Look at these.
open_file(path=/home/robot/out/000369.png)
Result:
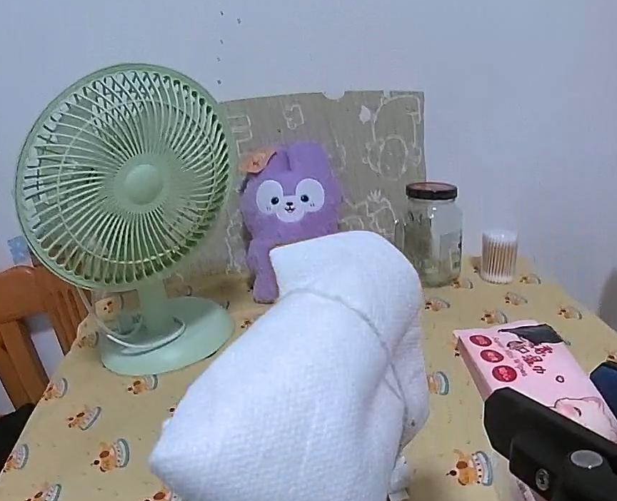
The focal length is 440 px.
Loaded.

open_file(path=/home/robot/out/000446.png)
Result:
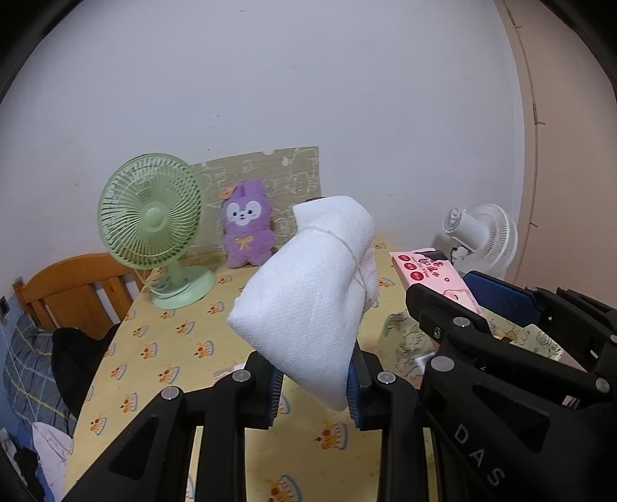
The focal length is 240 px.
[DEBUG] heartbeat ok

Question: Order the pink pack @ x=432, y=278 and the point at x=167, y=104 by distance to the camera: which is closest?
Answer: Should be the pink pack @ x=432, y=278.

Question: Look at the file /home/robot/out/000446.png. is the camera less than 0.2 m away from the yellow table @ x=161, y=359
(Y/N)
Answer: N

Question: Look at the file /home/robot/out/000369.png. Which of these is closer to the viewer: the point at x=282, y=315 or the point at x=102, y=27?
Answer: The point at x=282, y=315 is in front.

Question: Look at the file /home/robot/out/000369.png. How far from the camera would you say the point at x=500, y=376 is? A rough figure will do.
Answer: About 0.13 m.

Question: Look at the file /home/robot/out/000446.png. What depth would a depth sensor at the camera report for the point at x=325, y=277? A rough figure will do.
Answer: That's 0.09 m.

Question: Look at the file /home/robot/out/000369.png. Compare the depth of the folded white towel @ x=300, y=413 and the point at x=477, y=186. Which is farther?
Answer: My answer is the point at x=477, y=186.

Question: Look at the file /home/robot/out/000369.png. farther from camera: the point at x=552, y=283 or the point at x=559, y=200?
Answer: The point at x=559, y=200 is deeper.

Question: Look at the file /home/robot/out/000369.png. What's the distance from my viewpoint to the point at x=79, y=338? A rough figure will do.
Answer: The camera is 0.56 m from the point at x=79, y=338.

